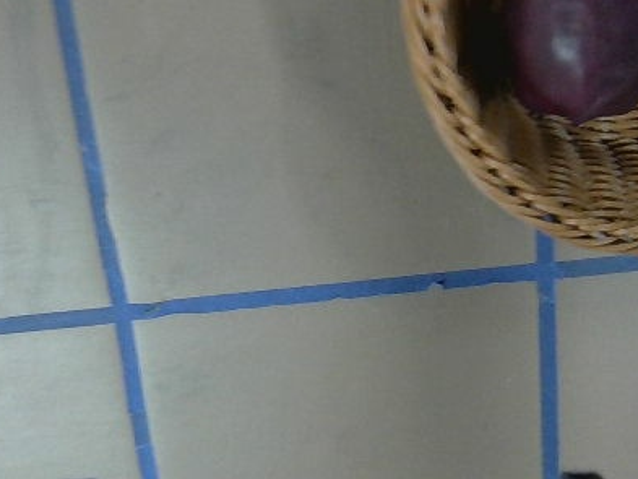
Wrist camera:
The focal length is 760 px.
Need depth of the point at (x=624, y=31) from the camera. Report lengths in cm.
31.0 cm
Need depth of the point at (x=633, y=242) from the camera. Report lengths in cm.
35.0 cm
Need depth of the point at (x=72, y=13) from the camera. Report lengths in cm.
37.1 cm
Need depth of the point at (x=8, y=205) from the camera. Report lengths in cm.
39.7 cm
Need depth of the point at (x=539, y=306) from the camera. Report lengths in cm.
42.8 cm
